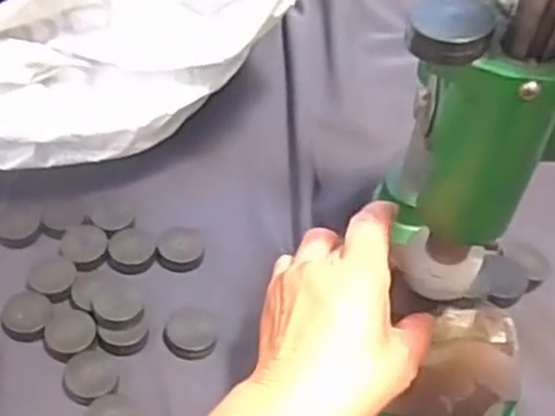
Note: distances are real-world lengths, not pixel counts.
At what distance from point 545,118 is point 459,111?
0.034 metres

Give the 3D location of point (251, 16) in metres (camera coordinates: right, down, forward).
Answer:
(-0.019, -0.127, 0.508)

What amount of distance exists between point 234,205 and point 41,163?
0.145m

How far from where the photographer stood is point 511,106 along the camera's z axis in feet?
1.114

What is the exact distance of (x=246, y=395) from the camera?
36.4 cm

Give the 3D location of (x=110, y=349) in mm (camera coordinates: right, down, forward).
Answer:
(-105, 89, 457)

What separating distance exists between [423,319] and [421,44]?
0.160m

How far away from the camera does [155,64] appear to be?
0.516 m

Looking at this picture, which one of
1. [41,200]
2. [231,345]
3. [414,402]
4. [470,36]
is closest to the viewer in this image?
[470,36]

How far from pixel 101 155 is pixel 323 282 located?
8.45 inches

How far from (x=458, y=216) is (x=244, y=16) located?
0.693 feet

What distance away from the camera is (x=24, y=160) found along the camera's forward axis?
50.4cm

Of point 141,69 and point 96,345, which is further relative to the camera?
point 141,69

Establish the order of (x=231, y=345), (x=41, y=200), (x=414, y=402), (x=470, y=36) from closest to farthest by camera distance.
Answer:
(x=470, y=36) < (x=414, y=402) < (x=231, y=345) < (x=41, y=200)

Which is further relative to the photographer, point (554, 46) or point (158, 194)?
point (158, 194)

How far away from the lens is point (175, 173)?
1.848 ft

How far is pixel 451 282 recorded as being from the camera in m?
0.417

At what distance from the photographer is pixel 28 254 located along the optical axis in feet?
1.646

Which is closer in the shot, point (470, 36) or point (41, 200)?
point (470, 36)

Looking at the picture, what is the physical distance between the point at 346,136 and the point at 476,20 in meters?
0.302

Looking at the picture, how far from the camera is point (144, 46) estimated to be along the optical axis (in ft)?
1.690

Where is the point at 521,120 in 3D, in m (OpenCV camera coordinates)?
(0.100, -0.036, 0.344)

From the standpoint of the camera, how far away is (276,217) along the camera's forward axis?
55.1cm
